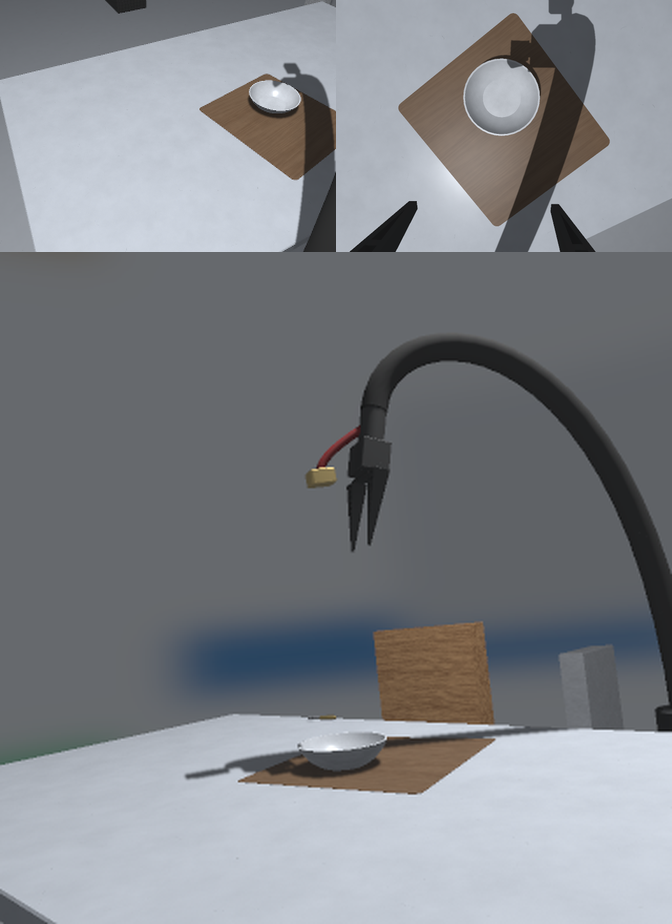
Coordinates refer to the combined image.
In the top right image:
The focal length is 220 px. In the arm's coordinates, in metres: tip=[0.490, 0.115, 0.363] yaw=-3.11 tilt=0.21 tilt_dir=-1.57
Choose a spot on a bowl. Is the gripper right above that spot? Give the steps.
Bowl: pixel (501, 97)
Where the gripper would land: (499, 130)
Offset right in the picture ≈ 0.003 m
Offset up in the picture ≈ 0.061 m
Picture right, in the arm's axes = (cos(yaw), sin(yaw)) = (cos(-3.11), sin(-3.11)) = (-1.000, -0.032)
Picture up, in the arm's axes = (-sin(yaw), cos(yaw)) = (0.032, -1.000)
Move = offset right * picture right + offset up * picture up = 0.003 * (-1.000, -0.032) + 0.061 * (0.032, -1.000) = (-0.001, -0.061) m
New position = tip + move = (0.490, 0.115) + (-0.001, -0.061) = (0.489, 0.054) m
Distance to move = sqrt((-0.001)^2 + (-0.061)^2) = 0.061 m
Lined up (within 0.02 m)? 0.061 >= 0.02, so no
